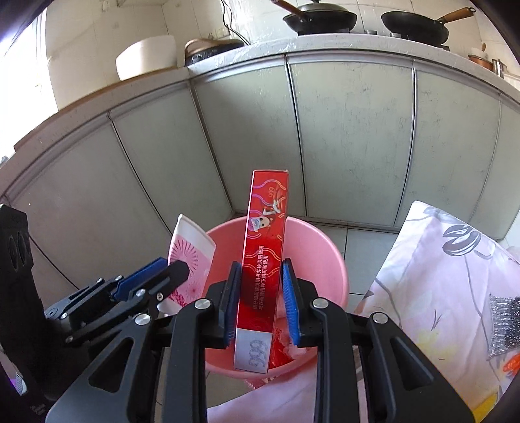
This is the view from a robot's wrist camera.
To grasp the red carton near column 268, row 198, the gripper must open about 23 millimetres.
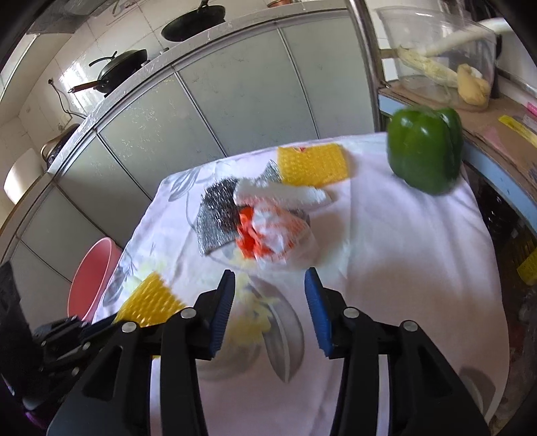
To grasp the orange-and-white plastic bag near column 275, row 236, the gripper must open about 52 millimetres.
